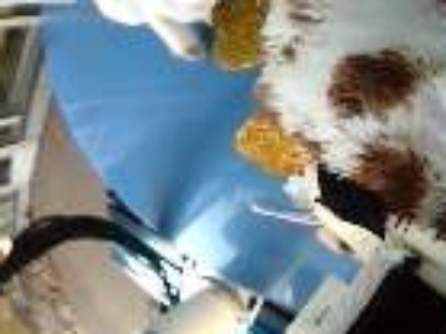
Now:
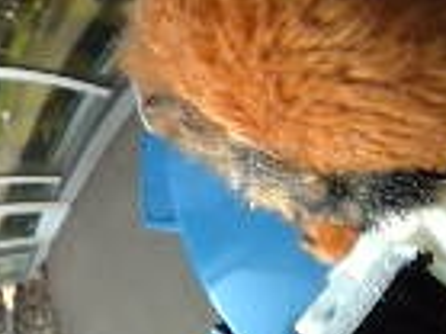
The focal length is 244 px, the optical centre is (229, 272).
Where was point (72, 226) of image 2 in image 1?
[43, 163]
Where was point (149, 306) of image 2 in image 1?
hidden
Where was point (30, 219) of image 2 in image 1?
[3, 167]
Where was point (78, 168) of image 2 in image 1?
[35, 102]
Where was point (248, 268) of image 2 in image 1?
[98, 96]
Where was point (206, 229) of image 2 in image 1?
[69, 78]
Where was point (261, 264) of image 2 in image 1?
[106, 85]
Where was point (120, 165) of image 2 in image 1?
hidden
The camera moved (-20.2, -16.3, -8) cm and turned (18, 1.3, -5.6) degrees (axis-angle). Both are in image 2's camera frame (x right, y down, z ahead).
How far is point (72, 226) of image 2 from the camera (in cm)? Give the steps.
In image 1: (43, 163)
Lens distortion: too large to triangulate
Depth ≈ 243.2 cm
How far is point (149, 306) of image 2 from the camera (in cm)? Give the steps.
In image 1: hidden, so can't triangulate
Depth ≈ 181.7 cm
